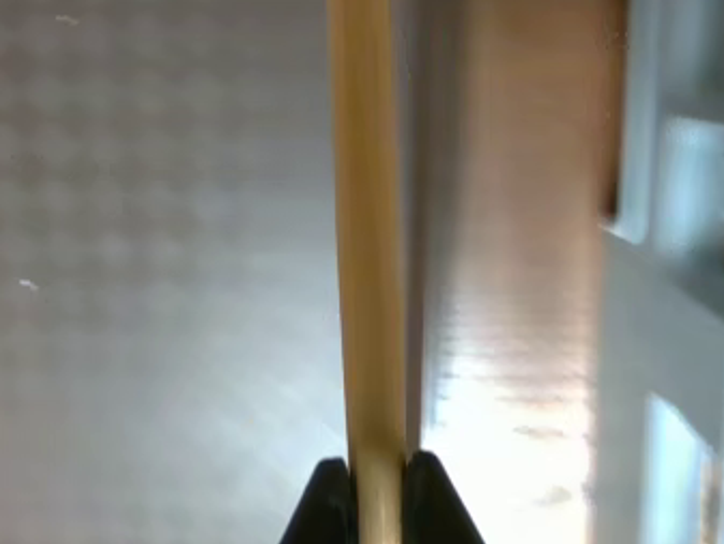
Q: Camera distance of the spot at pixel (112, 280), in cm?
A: About 24.7 centimetres.
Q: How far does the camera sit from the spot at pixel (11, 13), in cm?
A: About 22.4 centimetres.
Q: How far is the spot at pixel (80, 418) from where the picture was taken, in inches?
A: About 10.4 inches.
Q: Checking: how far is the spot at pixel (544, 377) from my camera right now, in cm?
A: About 24.3 centimetres.
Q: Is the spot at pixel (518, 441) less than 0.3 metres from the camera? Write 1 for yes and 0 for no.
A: 1
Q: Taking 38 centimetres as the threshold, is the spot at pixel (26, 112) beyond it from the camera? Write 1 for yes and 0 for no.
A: 0
